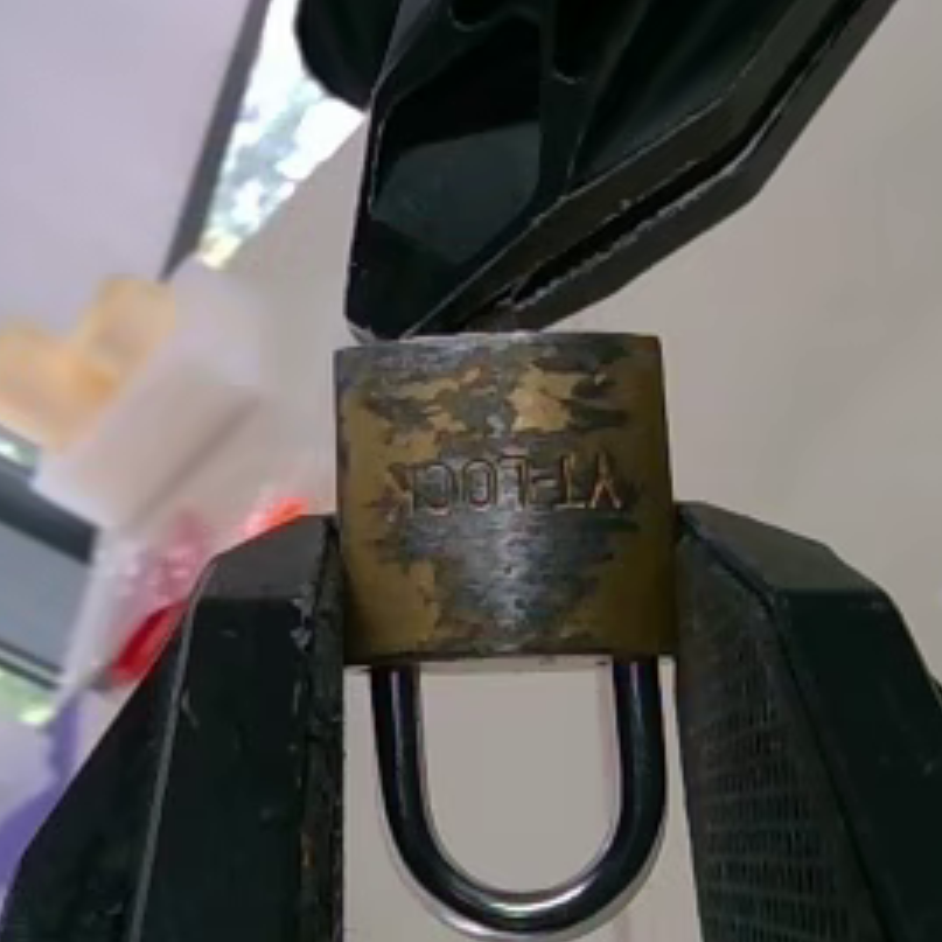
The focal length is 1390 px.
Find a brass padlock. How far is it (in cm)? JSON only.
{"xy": [506, 492], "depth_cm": 9.9}
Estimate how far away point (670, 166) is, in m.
0.102
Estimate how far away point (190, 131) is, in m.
1.097
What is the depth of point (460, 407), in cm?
10.1
